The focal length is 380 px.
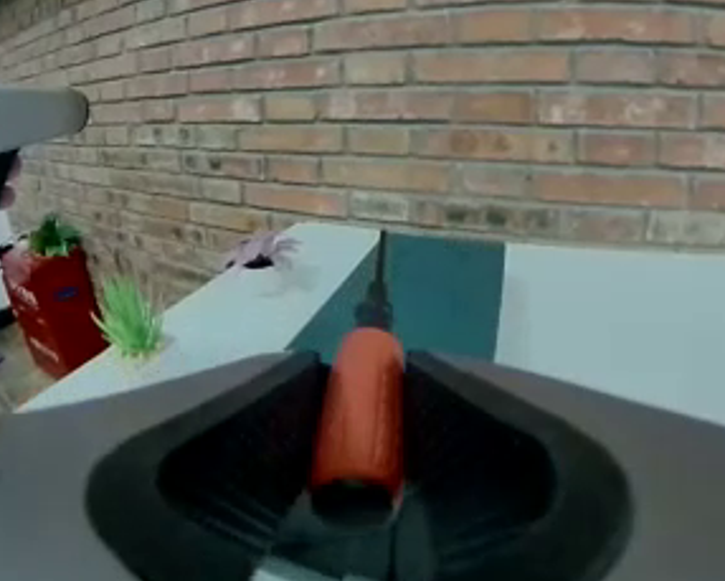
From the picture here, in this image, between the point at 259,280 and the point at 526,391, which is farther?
the point at 259,280

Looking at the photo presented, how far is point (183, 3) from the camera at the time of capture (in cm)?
57.2

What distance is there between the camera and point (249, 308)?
1.504ft

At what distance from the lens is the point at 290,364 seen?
0.110 metres

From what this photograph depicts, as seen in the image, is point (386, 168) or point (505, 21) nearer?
point (505, 21)

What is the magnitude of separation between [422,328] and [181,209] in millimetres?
730

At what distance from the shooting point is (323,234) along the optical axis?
647mm

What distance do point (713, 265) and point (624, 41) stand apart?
0.342 metres

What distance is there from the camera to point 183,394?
8.7 cm

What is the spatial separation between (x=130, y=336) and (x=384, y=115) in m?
0.458

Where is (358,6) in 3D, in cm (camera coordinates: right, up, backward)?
(-0.7, 42.4, -47.1)

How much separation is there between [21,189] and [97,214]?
24.16 inches

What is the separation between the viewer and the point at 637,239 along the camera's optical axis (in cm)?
50.3

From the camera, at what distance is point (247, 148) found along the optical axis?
67.7 cm

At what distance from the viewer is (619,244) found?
517mm

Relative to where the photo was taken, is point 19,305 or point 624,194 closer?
point 624,194

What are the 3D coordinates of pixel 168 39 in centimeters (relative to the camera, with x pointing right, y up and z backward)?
(-41.6, 49.4, -62.4)
